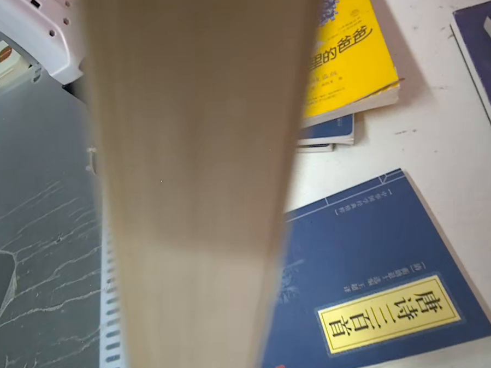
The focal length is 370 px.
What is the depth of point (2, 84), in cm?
78.3
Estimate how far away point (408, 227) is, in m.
0.306
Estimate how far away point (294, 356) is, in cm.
30.3
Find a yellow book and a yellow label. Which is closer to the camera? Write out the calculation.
Yellow book: at (352, 85), depth ~ 34.8 cm
Yellow label: at (385, 315), depth ~ 28.6 cm
Comparison: 28.6 < 34.8
Answer: yellow label
